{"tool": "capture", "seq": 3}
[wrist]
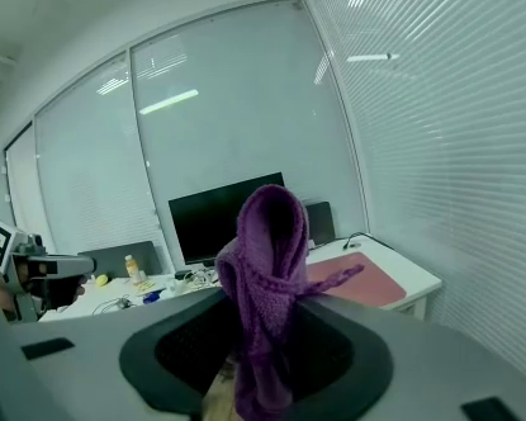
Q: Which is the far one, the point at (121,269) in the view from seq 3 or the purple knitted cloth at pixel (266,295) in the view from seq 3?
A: The point at (121,269) in the view from seq 3.
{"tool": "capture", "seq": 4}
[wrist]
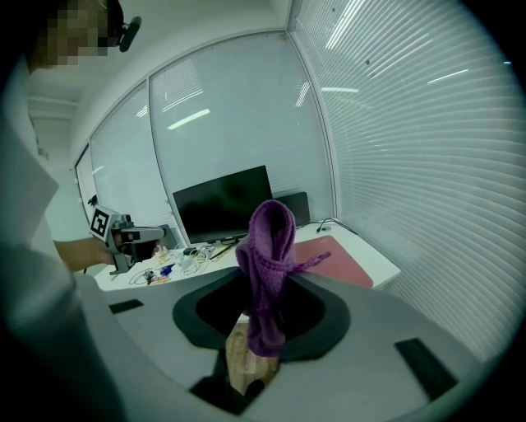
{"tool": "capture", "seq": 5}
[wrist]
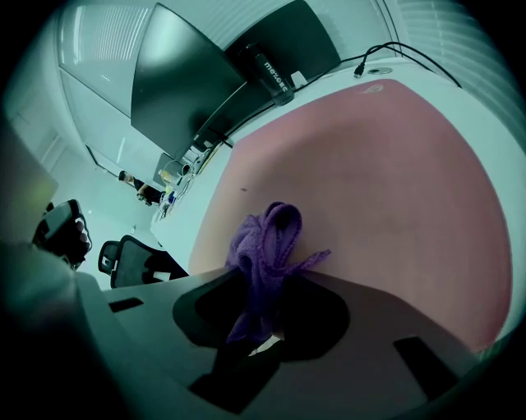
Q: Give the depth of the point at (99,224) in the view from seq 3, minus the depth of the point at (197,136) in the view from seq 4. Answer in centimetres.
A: 41.8 centimeters.
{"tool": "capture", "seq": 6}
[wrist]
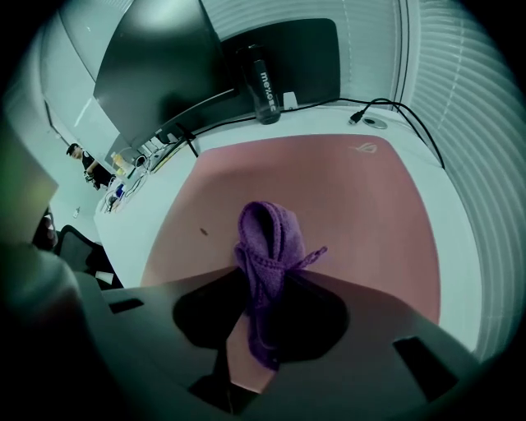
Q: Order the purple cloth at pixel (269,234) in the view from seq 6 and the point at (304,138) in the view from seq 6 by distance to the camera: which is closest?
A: The purple cloth at pixel (269,234) in the view from seq 6.
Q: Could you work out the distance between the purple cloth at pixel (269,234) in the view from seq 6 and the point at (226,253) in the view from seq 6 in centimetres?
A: 8.9 centimeters.
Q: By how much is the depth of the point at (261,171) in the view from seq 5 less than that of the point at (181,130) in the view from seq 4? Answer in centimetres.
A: 51.2 centimeters.
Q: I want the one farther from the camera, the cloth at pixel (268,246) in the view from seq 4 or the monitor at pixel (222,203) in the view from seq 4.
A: The monitor.
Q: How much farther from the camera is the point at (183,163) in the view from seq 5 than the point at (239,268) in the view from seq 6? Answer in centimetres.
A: 78.5 centimeters.
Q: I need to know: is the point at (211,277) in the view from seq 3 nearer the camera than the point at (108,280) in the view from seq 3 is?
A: Yes.
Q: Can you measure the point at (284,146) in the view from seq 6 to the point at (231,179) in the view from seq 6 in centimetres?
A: 12.6 centimeters.
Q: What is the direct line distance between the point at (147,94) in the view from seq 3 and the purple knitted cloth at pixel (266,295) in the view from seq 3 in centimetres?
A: 143.7 centimeters.
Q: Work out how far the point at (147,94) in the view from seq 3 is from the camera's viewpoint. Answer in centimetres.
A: 101.2 centimeters.
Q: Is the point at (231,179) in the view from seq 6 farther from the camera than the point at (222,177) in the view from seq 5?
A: No.
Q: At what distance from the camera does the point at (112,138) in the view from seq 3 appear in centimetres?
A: 106.1 centimeters.
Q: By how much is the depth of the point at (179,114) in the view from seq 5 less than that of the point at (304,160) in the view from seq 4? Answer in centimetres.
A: 45.5 centimeters.
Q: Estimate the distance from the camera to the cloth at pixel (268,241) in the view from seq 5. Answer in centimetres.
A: 8.1 centimeters.
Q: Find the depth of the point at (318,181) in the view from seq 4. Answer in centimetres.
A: 82.7 centimeters.
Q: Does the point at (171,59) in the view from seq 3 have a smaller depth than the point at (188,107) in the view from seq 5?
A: No.
